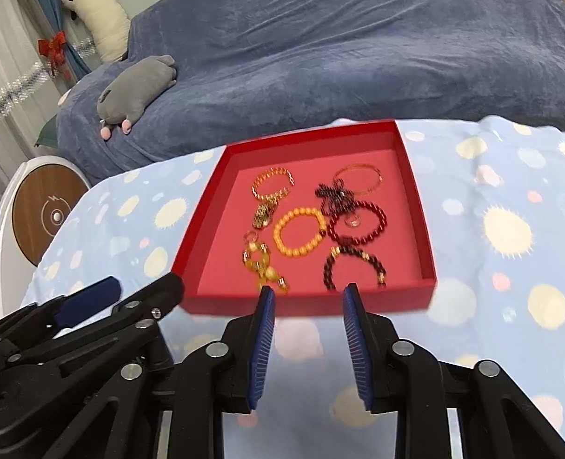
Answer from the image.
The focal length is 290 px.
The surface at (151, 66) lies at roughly 106.1 cm from the camera.
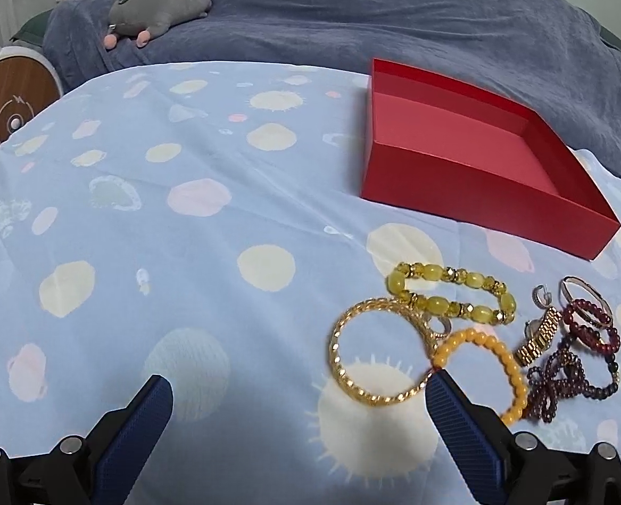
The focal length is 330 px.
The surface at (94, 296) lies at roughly 16.3 cm from the camera.
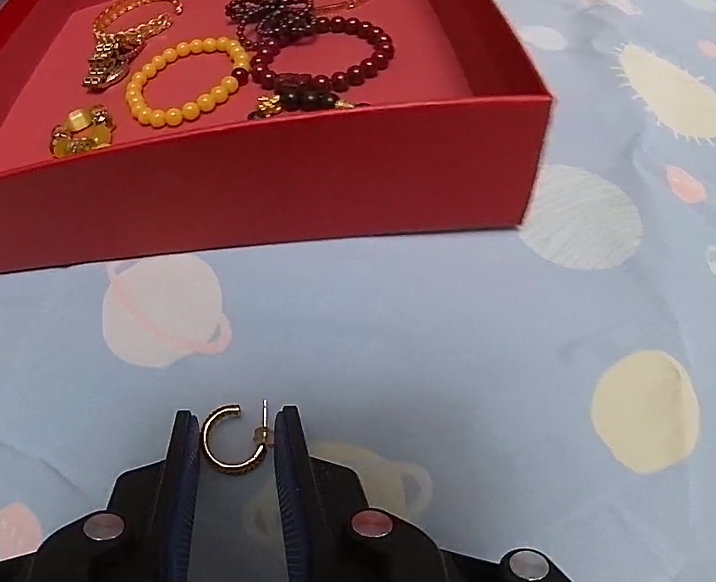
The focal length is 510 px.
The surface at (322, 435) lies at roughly 12.7 cm from the camera.
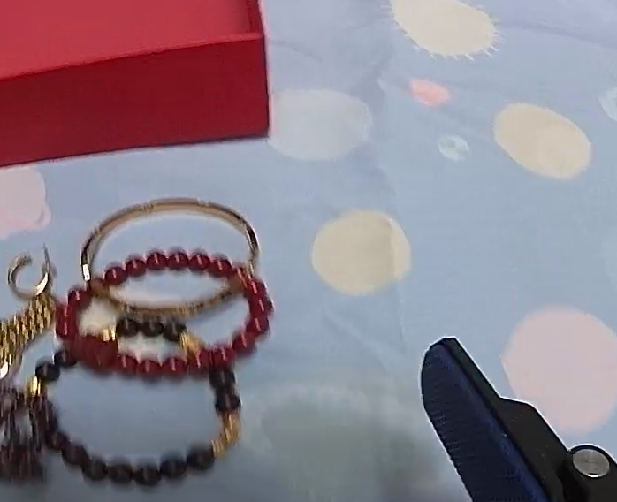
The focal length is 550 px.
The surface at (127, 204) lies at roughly 20.3 cm from the camera.
